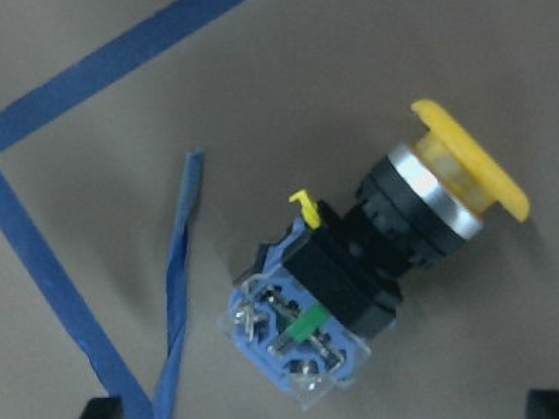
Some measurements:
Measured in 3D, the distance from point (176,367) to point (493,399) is 9.5 cm.
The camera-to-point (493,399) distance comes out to 19.9 cm.
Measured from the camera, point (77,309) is 19.9 cm away.
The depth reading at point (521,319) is 19.3 cm.
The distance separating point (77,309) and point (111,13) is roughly 8.8 cm.
